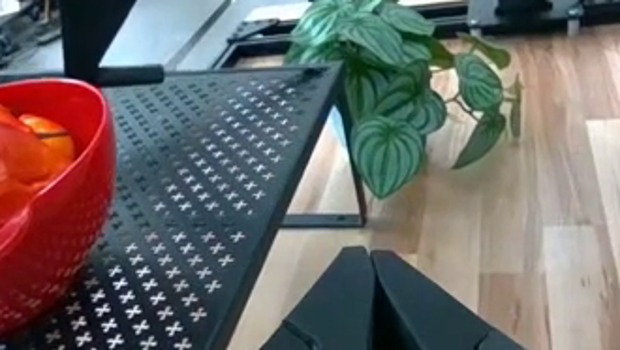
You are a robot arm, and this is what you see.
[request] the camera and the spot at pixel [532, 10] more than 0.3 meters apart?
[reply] Yes
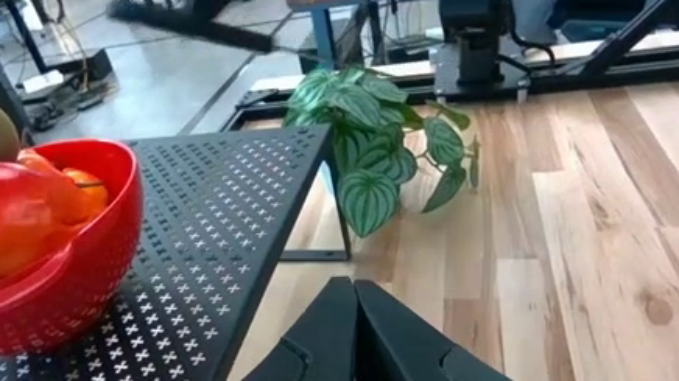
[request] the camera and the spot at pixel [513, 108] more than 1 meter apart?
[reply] No
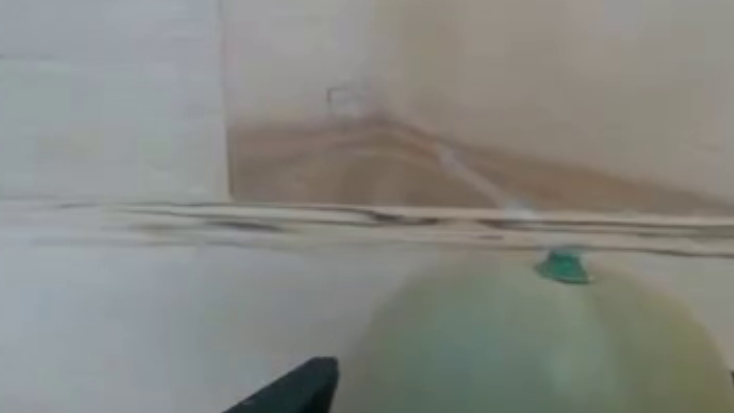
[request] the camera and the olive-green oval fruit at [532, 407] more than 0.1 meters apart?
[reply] No
